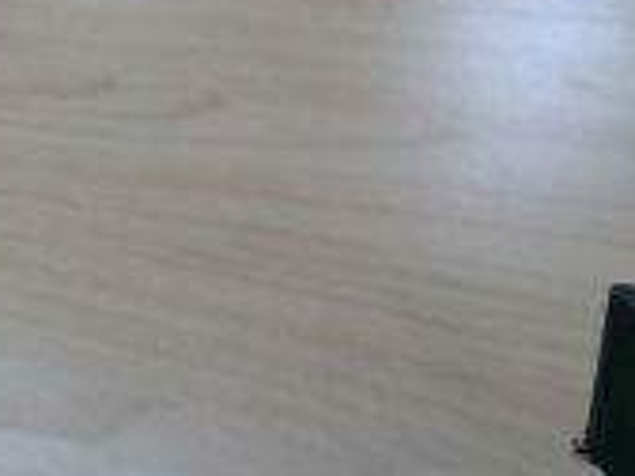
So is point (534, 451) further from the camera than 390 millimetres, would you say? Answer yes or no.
No.
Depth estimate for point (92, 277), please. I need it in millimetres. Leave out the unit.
200
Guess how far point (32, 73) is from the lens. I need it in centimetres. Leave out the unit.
25.0
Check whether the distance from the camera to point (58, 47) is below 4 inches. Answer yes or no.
No.
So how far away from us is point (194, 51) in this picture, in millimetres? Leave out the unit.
255
